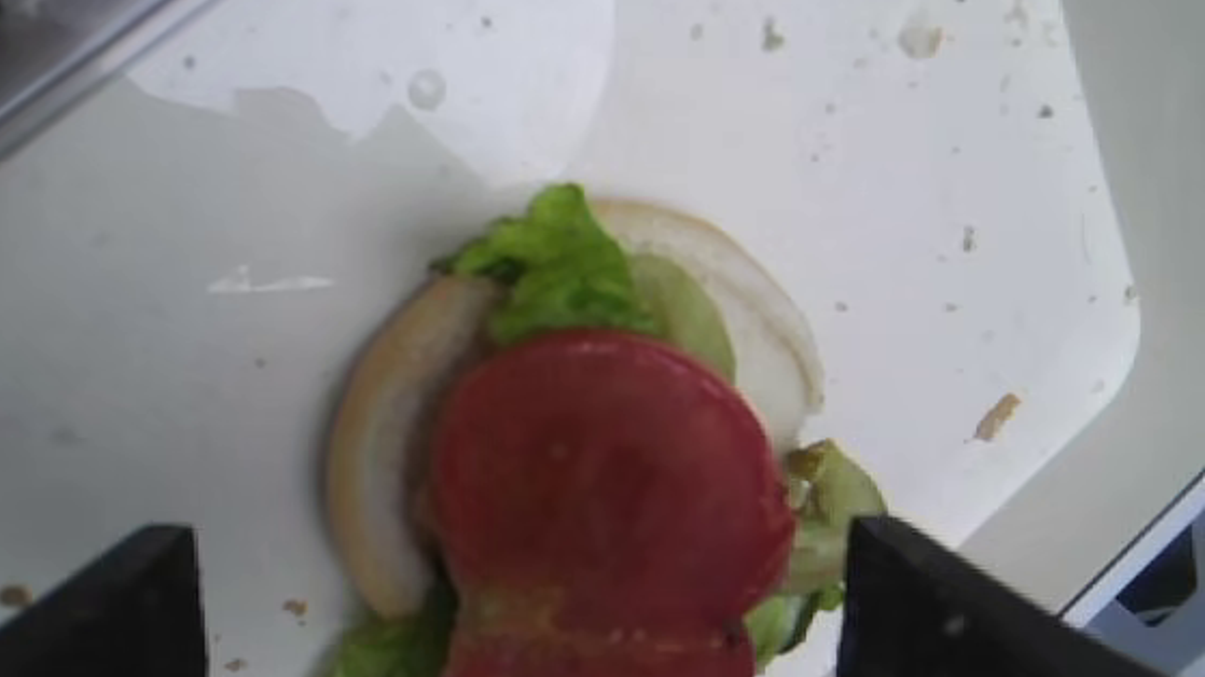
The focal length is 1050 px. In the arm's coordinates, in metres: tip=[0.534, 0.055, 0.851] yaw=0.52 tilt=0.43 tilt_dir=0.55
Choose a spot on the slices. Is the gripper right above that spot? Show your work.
Slices: pixel (602, 576)
Spot straight below the gripper: (415, 463)
Gap right in the picture ≈ 0.022 m
Gap up in the picture ≈ -0.015 m
Picture right, in the arm's axes = (cos(yaw), sin(yaw)) = (cos(0.52), sin(0.52)) = (0.868, 0.497)
Picture up, in the arm's axes = (-sin(yaw), cos(yaw)) = (-0.497, 0.868)
Move = gap right × picture right + gap up × picture up = 0.022 × (0.868, 0.497) + (-0.015) × (-0.497, 0.868) = (0.027, -0.002) m
Target = tip + move = (0.534, 0.055) + (0.027, -0.002) = (0.561, 0.053) m
Length of the move = √(0.027² + (-0.002)²) = 0.027 m
Lined up (within 0.02 m)? 0.027 ≥ 0.02, so no
